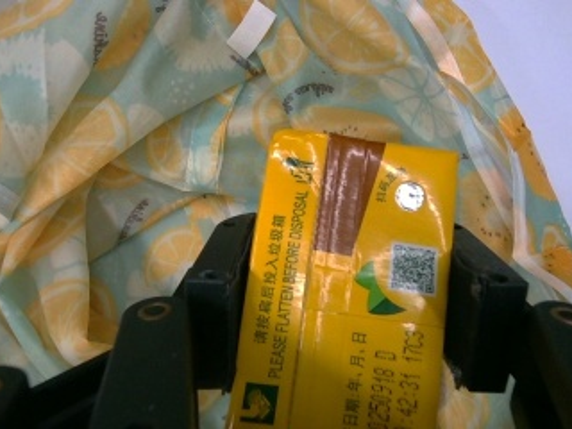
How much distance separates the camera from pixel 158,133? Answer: approx. 0.157 metres
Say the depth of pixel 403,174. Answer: approx. 0.065 metres
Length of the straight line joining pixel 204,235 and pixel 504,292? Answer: approx. 0.131 metres
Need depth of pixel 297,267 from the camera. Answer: approx. 0.063 metres
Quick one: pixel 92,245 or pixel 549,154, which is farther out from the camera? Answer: pixel 549,154
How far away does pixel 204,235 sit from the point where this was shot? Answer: approx. 0.174 metres
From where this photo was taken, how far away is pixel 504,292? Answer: approx. 0.067 metres
